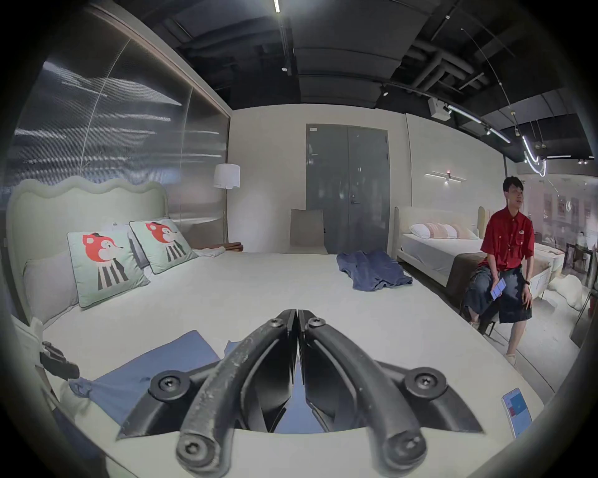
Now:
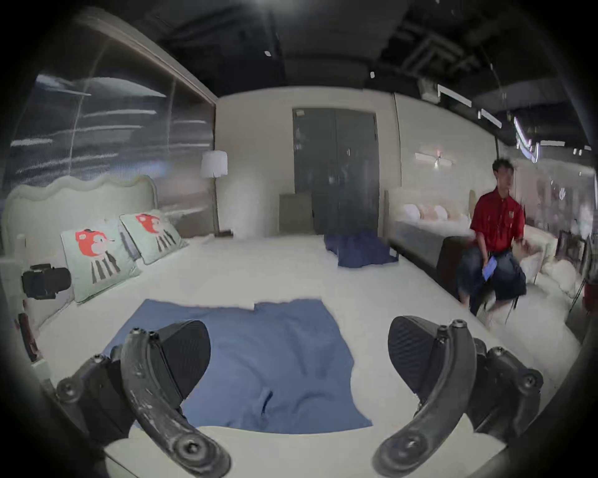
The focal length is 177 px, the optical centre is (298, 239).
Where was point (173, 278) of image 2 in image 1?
[182, 292]
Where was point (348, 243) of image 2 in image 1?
[361, 263]
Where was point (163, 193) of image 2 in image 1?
[174, 201]
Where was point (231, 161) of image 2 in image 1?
[244, 174]
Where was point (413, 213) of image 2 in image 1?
[423, 231]
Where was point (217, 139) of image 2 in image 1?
[230, 151]
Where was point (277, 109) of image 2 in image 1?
[290, 125]
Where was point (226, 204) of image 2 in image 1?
[237, 216]
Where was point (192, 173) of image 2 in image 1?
[204, 183]
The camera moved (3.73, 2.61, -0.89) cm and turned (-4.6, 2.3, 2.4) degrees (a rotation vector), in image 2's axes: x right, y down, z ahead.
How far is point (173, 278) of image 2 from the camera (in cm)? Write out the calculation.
Match in image 1: (182, 292)
Lens distortion: too large to triangulate
Depth ≈ 65.4 cm
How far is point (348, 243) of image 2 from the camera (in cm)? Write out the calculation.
Match in image 1: (361, 263)
Lens distortion: small
Corrected for the turn = (361, 263) rotated by (4.6, -2.3, -2.4) degrees = (353, 246)
Shift in x = 353 − 348 = 5 px, too small to triangulate
Depth ≈ 102.4 cm
